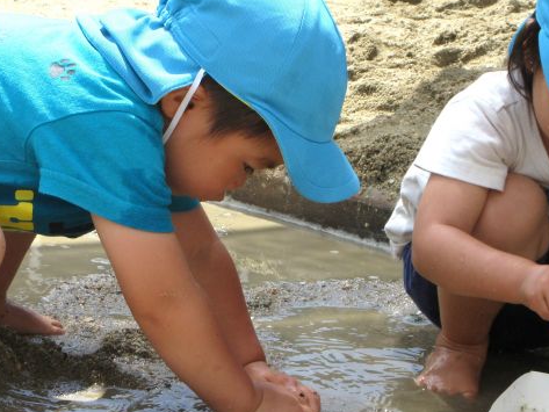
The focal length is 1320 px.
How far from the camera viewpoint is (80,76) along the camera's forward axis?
2.04 m

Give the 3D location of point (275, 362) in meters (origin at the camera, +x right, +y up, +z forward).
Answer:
(0.00, -0.30, 2.50)

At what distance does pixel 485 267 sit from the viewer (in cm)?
216

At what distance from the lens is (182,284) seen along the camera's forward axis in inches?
78.4

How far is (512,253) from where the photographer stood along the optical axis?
231 centimetres

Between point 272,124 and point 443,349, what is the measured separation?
72cm

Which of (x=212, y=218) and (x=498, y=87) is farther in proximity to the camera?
(x=212, y=218)

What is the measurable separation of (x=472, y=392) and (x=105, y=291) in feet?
2.70

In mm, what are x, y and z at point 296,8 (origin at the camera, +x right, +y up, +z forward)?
(33, 298, 2001)

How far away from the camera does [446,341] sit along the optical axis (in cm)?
250

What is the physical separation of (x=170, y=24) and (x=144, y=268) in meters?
0.40

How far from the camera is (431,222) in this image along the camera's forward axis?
89.4 inches

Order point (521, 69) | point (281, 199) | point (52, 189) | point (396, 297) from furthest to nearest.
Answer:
point (281, 199), point (396, 297), point (521, 69), point (52, 189)

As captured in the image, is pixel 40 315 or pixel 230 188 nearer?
pixel 230 188

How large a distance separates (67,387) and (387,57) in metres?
2.32

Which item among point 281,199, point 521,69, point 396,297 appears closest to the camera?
point 521,69

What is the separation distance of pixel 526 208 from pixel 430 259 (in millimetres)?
193

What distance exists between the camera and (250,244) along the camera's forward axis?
10.5 ft

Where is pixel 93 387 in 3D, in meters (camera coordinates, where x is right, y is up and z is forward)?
(-0.32, -0.32, 2.31)

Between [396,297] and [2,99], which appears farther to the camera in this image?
[396,297]

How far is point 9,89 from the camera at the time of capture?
206 cm

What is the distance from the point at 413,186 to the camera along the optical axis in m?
2.42

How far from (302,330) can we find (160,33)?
0.83m
